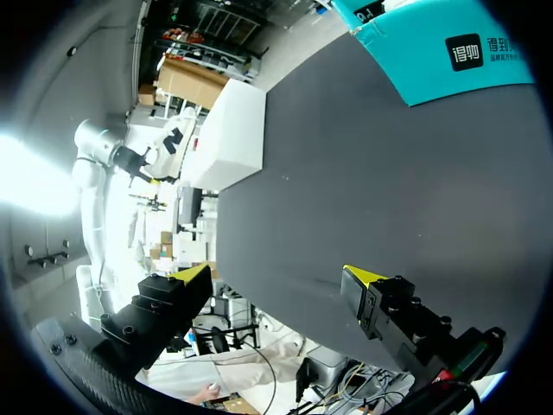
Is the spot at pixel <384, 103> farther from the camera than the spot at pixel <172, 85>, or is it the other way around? spot at pixel <172, 85>
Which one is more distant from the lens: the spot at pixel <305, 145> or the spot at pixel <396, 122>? spot at pixel <305, 145>
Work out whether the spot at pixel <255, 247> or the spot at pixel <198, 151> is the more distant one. spot at pixel <198, 151>
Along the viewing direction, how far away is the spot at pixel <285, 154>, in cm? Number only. 43.7
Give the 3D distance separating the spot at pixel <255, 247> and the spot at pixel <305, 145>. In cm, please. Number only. 30.7
